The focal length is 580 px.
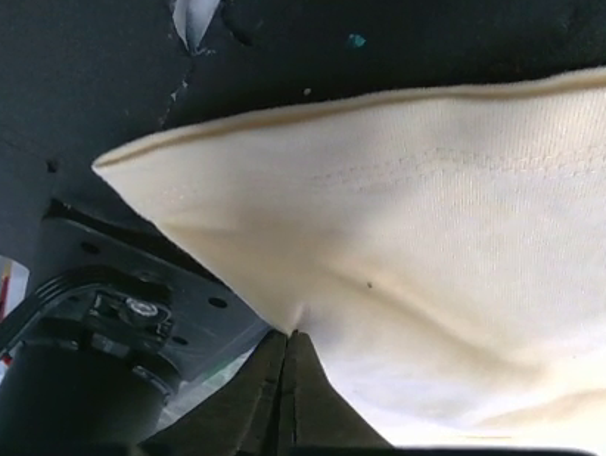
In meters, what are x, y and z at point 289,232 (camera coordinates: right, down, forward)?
(-0.003, 0.001, 0.147)

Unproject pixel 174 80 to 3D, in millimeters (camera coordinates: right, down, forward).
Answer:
(-25, -29, 117)

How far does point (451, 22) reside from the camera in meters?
0.10

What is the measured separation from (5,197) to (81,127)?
0.151 feet

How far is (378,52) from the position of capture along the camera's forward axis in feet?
0.34

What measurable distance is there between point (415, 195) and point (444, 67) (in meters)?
0.03

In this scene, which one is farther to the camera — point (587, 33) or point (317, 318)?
point (317, 318)

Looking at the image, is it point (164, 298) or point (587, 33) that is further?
point (164, 298)

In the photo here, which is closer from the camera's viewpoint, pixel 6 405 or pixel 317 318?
pixel 317 318

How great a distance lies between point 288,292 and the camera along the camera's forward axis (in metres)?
0.16

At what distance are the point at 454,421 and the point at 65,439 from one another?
0.13 metres

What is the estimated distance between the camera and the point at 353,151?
4.67 inches

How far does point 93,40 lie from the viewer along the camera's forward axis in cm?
11.3

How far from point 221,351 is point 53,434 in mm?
63

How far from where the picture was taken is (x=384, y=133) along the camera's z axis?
0.373 feet

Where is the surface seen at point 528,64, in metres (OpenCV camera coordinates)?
(0.039, -0.028, 0.101)

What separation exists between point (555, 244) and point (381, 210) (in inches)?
1.68

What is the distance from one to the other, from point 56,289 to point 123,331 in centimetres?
3.0

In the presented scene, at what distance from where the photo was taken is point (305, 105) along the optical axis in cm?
11.6

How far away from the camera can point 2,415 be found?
0.655 ft

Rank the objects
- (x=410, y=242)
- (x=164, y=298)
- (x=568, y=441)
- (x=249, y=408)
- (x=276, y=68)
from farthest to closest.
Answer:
(x=568, y=441) → (x=164, y=298) → (x=410, y=242) → (x=276, y=68) → (x=249, y=408)

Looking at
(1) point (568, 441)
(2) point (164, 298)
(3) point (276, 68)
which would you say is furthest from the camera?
(1) point (568, 441)

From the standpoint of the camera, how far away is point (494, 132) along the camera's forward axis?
0.349 ft
